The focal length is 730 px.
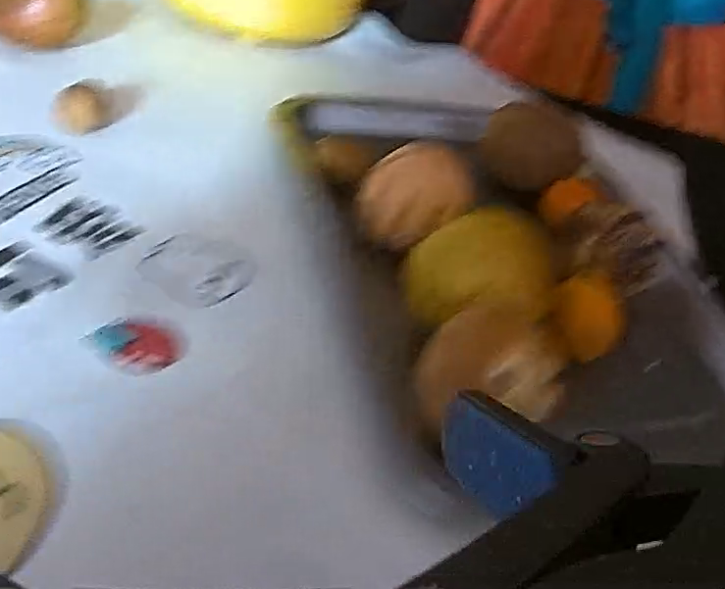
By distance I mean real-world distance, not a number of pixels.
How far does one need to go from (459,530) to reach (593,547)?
0.143 m

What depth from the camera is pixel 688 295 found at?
0.349 m

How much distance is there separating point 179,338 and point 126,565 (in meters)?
0.095

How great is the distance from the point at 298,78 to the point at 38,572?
0.390 metres

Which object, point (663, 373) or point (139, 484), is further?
point (663, 373)

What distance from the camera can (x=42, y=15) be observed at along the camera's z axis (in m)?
0.392

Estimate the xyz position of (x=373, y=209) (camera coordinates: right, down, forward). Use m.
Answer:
(0.005, -0.038, 0.323)

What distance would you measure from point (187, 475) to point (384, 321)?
112 millimetres

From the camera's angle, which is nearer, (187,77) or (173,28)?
(187,77)

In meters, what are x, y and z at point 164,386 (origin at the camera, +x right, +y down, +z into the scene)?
(-0.064, 0.031, 0.231)

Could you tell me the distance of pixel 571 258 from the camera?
339 mm

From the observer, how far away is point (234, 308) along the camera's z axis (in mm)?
274

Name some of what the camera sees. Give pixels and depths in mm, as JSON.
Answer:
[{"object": "yellow fruit", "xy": [480, 266], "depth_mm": 264}, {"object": "kiwi", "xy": [533, 144], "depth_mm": 393}, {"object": "metal tray", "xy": [666, 382], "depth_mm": 304}, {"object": "brown round fruit", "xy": [36, 9], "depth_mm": 391}]

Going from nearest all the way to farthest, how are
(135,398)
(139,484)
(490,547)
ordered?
(490,547) < (139,484) < (135,398)

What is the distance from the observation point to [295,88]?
464 millimetres

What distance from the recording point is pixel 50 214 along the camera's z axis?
28.3 centimetres

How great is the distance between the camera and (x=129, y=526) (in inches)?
7.28

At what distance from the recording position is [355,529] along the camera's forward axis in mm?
209
